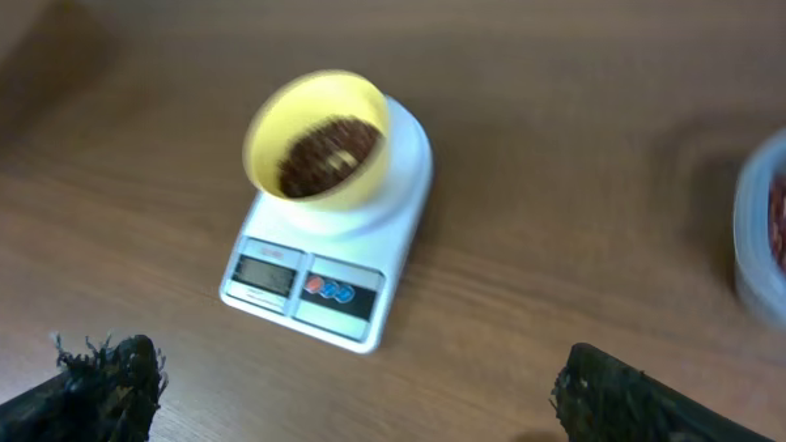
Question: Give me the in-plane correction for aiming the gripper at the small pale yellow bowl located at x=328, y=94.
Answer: left: 3 centimetres; up: 1 centimetre

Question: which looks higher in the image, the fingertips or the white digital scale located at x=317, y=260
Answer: the white digital scale located at x=317, y=260

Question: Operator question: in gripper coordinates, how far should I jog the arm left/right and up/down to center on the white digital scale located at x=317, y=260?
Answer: left: 4 centimetres; down: 12 centimetres

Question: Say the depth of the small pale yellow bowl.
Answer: around 37 centimetres

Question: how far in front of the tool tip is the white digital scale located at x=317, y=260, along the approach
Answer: around 23 centimetres

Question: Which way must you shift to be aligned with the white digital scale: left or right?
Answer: left

